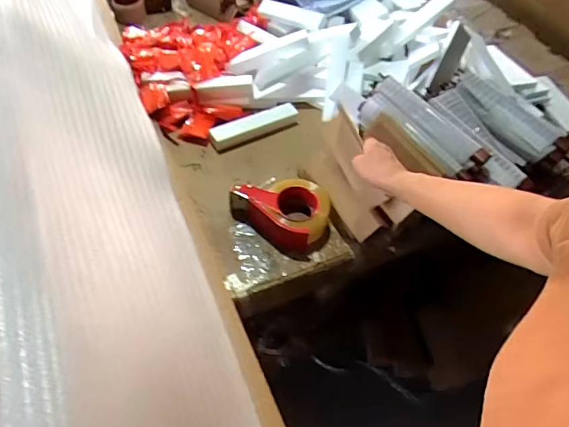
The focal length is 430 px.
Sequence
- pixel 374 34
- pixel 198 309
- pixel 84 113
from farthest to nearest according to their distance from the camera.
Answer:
pixel 374 34, pixel 84 113, pixel 198 309

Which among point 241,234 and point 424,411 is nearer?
point 241,234

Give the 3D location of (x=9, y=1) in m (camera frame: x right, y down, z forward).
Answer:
(-0.490, -0.377, 0.769)

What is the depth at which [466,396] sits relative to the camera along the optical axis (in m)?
1.21

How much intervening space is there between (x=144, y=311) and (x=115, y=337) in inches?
2.49

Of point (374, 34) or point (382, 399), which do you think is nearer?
point (374, 34)

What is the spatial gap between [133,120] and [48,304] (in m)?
0.40

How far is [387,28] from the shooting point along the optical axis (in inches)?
41.94

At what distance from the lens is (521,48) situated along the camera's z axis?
48.45 inches

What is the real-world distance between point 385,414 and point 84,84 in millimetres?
1121

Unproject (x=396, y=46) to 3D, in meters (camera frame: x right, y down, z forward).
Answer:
(0.282, -0.419, 1.088)

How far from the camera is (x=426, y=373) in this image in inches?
48.76

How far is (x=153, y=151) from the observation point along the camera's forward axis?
75.6cm

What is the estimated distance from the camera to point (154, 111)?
860mm

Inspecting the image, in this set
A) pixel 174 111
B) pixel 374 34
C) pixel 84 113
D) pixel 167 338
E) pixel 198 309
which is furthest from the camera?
pixel 374 34

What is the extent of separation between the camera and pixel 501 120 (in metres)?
0.89

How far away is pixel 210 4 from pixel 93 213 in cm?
81.1

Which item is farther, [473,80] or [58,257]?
[473,80]

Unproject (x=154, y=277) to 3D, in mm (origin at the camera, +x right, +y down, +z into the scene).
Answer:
(-182, 89, 603)

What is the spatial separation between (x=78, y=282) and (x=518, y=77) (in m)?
1.13

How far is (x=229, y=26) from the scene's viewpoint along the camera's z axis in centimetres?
104.0

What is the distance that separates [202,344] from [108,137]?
0.37 meters

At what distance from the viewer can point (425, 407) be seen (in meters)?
1.22
